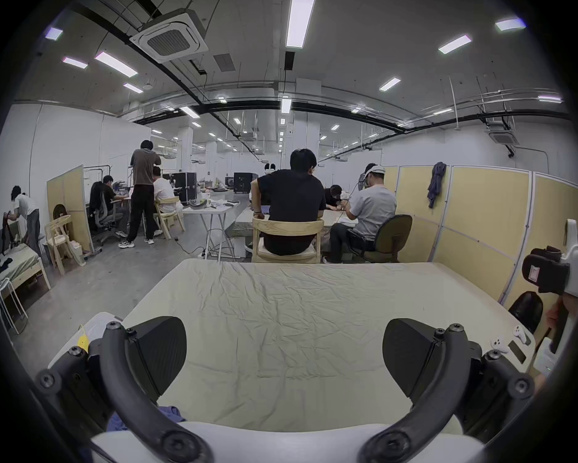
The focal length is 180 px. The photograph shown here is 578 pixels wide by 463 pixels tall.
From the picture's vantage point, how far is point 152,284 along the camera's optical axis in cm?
135.9

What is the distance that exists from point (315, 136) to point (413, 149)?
4528 mm

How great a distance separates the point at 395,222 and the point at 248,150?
305.79 inches

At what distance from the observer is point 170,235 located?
9.080 feet

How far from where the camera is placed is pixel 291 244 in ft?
4.241

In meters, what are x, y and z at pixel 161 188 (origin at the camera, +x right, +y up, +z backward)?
(-2.098, 0.707, -2.352)

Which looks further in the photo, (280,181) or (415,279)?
(280,181)

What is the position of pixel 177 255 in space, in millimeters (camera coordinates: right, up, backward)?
(-1506, -320, -2045)

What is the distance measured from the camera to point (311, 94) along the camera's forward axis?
5.358 metres

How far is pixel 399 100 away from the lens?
205.41 inches

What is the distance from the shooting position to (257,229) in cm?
123.4

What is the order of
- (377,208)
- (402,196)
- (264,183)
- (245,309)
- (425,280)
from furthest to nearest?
1. (402,196)
2. (377,208)
3. (264,183)
4. (425,280)
5. (245,309)

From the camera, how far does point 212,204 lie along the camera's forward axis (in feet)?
5.264

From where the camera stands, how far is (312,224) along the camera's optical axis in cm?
120.2

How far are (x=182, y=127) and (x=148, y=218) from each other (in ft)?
20.500

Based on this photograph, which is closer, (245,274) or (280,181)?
(245,274)

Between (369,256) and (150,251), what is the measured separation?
2.824 m

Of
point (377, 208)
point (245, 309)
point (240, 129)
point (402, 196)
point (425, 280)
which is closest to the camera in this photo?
point (245, 309)

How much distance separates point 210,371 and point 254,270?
24.23 inches

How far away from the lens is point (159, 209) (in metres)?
2.427

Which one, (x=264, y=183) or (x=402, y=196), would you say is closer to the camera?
(x=264, y=183)

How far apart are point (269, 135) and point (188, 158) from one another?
369.1cm

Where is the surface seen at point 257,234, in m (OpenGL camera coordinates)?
(-0.244, -0.024, -1.355)
